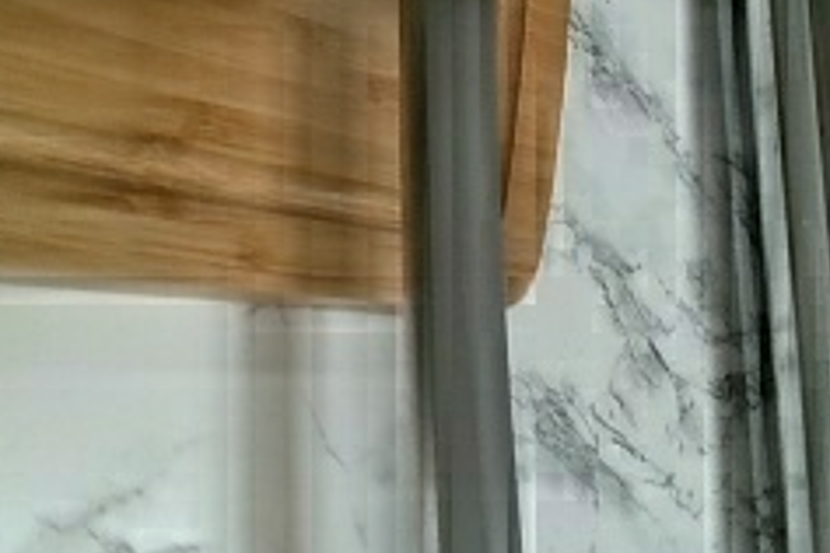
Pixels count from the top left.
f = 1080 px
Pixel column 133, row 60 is 0.021 metres above the counter.
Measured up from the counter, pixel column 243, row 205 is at 0.020 metres.
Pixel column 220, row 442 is 0.000 metres above the counter.
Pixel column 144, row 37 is 0.021 metres above the counter.
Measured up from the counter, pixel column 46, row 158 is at 0.020 metres.
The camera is 0.184 metres above the counter.
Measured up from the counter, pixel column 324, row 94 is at 0.020 metres.
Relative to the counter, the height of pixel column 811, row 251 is 0.030 metres.
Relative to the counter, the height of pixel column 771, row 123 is 0.020 metres.
